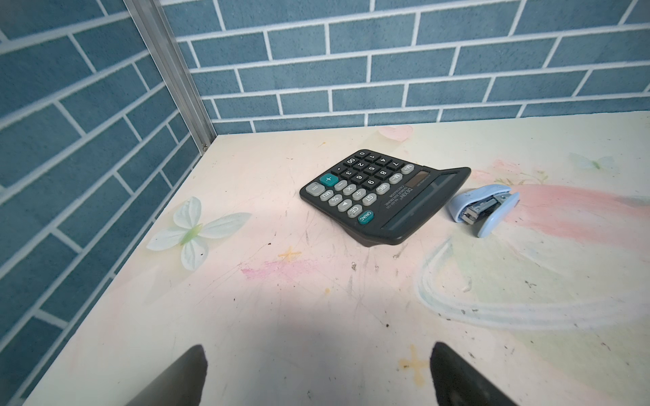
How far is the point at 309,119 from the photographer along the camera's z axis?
0.416 meters

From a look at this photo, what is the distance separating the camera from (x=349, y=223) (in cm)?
21.4

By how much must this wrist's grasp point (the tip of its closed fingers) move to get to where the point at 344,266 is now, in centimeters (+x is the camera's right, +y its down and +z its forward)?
(2.4, -0.9, 11.3)

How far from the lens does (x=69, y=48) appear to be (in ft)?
0.852

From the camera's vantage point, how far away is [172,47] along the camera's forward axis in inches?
13.92

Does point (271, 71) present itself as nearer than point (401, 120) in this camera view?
Yes

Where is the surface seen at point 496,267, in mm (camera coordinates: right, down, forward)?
(152, 39, 193)

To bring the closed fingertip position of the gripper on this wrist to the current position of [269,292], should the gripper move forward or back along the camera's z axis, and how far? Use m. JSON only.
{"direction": "forward", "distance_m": 0.105}

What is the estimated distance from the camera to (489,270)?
19.1cm

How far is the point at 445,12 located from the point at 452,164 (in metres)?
0.189

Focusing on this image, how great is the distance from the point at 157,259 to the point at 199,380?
0.197m

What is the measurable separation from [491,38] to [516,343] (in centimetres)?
36.1

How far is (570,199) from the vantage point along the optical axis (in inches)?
9.18

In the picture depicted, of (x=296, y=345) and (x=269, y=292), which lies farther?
(x=269, y=292)

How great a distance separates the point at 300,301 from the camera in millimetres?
192

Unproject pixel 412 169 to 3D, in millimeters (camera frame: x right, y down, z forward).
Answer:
(104, -49, 249)

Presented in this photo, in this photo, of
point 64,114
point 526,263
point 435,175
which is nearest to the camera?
point 526,263

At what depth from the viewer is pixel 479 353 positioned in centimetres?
15.5

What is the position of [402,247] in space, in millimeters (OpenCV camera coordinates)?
(79, 26, 214)

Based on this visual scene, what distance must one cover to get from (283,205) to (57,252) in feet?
0.811

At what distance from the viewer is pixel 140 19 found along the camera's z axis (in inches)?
12.52

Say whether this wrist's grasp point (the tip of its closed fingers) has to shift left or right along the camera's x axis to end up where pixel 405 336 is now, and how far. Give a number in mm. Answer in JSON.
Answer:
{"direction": "right", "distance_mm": 64}

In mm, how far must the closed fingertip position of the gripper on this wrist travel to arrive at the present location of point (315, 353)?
81

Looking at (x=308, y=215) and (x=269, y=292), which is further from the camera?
(x=308, y=215)

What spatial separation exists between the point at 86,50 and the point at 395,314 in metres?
0.439

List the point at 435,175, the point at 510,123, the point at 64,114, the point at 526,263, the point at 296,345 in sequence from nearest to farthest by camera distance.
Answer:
the point at 296,345 < the point at 526,263 < the point at 435,175 < the point at 64,114 < the point at 510,123

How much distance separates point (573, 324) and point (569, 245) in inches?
2.88
